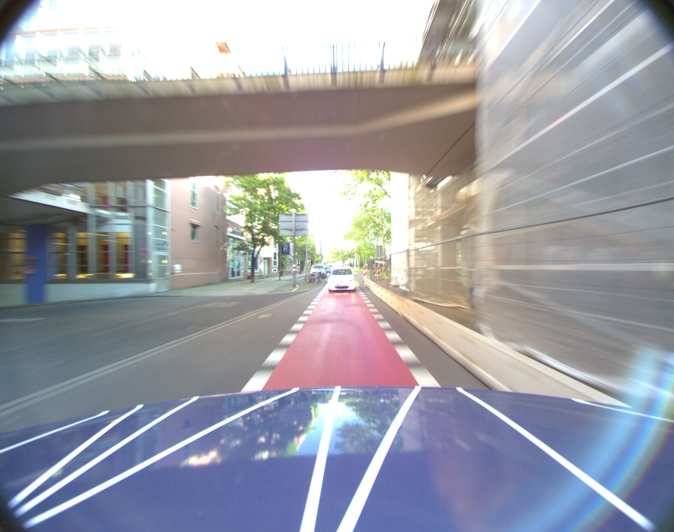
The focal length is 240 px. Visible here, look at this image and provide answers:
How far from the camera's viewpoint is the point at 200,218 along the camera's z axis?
60.4 feet

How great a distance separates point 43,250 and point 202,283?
8.36 m

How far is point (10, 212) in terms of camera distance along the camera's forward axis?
11.2 m

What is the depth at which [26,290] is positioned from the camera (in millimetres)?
13725

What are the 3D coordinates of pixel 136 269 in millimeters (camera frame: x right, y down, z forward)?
(-12849, 43, 15071)

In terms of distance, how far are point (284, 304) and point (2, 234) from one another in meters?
19.2

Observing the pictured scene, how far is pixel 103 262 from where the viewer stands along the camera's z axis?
18.6 metres

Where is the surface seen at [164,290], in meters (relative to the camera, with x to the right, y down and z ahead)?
(-10.78, 1.37, 14.69)

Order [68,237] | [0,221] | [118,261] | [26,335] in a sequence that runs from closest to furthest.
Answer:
[26,335] < [0,221] < [68,237] < [118,261]

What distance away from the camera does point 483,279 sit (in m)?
4.61

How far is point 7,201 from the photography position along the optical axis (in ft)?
34.0

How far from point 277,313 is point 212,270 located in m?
14.4

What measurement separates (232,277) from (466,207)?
22.3 meters

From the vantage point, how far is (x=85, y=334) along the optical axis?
6.31 m

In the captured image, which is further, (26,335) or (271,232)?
(271,232)

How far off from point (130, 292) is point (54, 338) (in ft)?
30.2

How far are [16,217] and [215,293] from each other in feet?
32.5

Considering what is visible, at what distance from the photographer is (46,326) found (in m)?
7.16

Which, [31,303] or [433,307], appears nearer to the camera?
[433,307]

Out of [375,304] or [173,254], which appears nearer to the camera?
[375,304]

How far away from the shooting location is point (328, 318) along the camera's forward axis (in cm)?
759

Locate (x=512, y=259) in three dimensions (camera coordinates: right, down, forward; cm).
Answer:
(275, -15, 373)

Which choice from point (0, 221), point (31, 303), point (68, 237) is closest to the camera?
point (0, 221)
